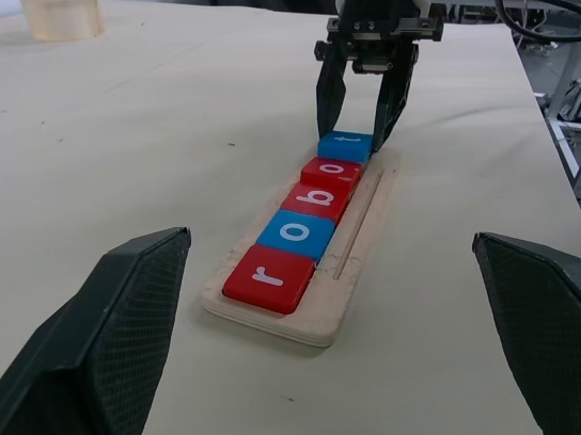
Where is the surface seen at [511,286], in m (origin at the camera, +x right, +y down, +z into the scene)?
(0.046, 0.014, 0.085)

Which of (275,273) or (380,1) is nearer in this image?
(275,273)

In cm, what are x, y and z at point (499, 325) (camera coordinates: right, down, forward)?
(4.6, 2.4, 9.1)

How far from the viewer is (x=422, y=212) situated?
238mm

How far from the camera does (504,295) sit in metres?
0.088

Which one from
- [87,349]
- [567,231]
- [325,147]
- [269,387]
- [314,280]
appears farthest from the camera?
[325,147]

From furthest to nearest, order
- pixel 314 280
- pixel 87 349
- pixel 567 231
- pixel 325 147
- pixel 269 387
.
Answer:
1. pixel 325 147
2. pixel 567 231
3. pixel 314 280
4. pixel 269 387
5. pixel 87 349

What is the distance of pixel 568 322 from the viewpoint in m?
0.066

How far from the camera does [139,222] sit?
9.09 inches

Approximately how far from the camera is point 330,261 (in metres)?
0.194

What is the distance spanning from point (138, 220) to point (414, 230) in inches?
5.88

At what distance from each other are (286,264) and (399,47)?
18.5cm

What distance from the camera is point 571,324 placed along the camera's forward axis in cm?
6.6

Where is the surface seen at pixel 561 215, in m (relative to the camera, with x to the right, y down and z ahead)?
(0.156, -0.001, 0.237)

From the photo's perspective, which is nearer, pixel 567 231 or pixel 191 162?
pixel 567 231

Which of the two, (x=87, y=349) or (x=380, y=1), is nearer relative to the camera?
(x=87, y=349)

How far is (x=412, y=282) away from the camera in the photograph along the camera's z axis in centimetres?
19.2

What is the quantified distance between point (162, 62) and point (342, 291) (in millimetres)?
402

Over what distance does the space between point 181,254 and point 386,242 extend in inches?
5.52

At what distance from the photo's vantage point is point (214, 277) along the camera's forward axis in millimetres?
186

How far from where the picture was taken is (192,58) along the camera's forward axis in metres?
0.493
